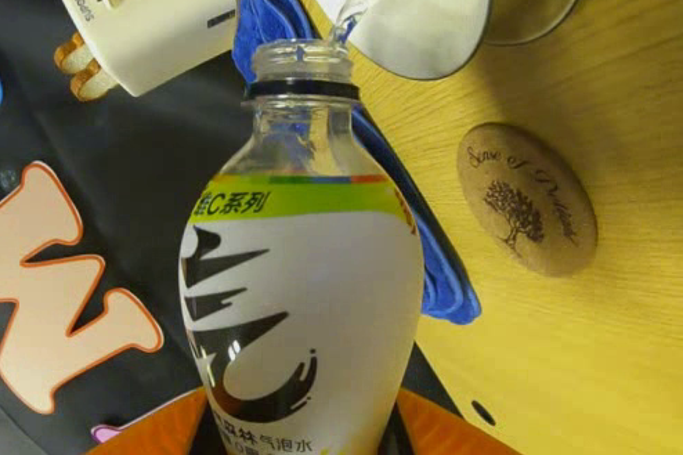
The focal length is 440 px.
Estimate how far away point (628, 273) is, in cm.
15.5
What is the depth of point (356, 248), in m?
0.08
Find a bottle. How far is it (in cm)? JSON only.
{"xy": [302, 314], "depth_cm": 8.0}
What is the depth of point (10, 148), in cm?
59.2
